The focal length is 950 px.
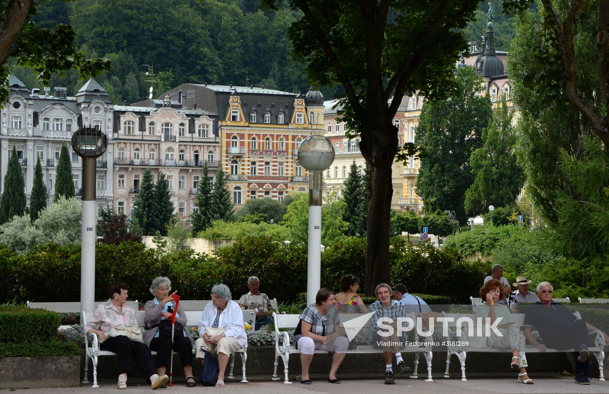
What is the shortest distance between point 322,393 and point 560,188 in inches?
760

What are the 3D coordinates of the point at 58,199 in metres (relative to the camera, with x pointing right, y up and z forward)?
(-19.29, -0.17, 74.69)

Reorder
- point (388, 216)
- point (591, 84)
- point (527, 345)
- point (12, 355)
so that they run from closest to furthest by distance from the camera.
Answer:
point (12, 355)
point (527, 345)
point (388, 216)
point (591, 84)

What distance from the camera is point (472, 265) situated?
1877 centimetres

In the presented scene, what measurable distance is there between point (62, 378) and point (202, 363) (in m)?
1.49

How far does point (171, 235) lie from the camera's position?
74.6 meters

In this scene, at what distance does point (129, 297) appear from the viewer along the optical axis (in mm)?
15664

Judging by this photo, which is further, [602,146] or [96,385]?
[602,146]

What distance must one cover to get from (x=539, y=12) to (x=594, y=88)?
16.9 feet

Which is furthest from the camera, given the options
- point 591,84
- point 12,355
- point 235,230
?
point 235,230

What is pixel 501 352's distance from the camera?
11.3m

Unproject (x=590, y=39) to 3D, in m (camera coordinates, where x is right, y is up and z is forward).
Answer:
(7.57, 4.17, 25.27)

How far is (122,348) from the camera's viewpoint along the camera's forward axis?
9922 mm

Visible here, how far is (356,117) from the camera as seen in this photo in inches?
576

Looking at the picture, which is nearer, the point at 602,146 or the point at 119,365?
the point at 119,365

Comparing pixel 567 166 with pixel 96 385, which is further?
pixel 567 166

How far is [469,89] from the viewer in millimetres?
78750

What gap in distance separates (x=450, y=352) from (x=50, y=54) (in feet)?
30.6

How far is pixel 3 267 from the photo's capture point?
15062mm

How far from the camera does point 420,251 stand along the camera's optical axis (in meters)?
18.8

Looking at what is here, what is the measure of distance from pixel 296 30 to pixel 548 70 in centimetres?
451

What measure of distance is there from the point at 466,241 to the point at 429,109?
35509 mm

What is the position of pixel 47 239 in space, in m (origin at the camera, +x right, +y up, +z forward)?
(-17.61, -2.89, 65.31)
